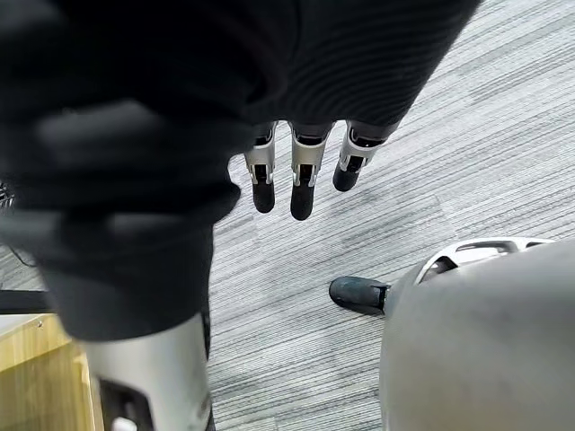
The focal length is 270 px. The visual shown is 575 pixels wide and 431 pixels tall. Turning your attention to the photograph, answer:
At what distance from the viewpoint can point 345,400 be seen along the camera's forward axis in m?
0.51

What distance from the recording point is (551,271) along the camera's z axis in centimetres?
8.8

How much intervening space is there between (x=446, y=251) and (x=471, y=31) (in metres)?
0.65

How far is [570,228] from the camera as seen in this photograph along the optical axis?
450 mm

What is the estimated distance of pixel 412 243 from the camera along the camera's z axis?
0.53 metres

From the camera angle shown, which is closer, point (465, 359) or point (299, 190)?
point (465, 359)

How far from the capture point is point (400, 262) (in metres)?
0.53

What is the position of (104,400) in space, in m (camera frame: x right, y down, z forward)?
(-0.039, 0.040, 0.061)

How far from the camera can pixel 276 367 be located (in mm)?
570

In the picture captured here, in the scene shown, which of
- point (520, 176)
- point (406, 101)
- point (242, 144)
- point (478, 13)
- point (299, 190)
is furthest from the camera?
point (478, 13)

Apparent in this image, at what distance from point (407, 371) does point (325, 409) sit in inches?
19.05

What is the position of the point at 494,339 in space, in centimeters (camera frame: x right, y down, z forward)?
(7.2, 3.9, 9.1)

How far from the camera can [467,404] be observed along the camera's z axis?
0.09m

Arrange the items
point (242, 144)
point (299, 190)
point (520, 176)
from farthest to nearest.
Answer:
point (520, 176), point (299, 190), point (242, 144)

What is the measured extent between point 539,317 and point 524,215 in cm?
53.3

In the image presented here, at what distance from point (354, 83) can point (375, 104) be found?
0.01 metres

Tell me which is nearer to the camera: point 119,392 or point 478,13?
point 119,392

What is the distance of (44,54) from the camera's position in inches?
1.32

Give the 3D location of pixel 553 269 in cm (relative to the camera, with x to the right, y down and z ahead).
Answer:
(9.0, 1.5, 8.8)

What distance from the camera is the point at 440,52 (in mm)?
62

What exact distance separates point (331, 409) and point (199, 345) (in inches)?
22.22

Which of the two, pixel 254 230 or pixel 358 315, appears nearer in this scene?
pixel 358 315
